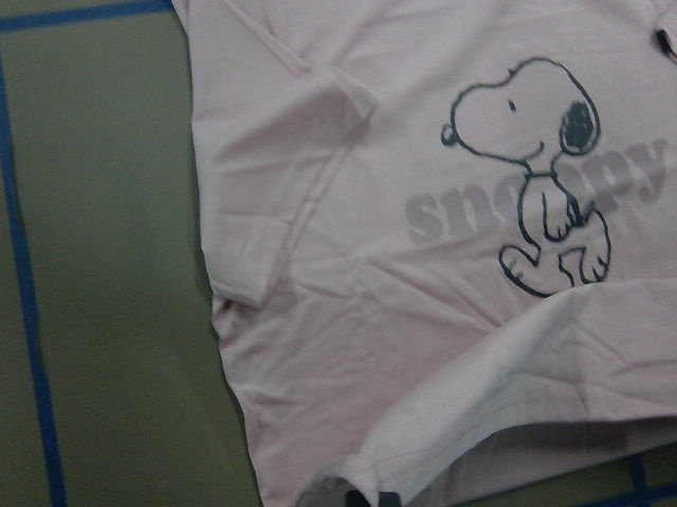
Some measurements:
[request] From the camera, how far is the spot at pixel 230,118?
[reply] about 34.7cm
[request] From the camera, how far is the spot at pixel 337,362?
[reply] about 34.3cm
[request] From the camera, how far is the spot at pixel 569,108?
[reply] about 37.6cm
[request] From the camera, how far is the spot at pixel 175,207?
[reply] about 34.5cm
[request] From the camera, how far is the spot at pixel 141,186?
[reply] about 34.4cm
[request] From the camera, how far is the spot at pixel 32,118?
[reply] about 34.2cm
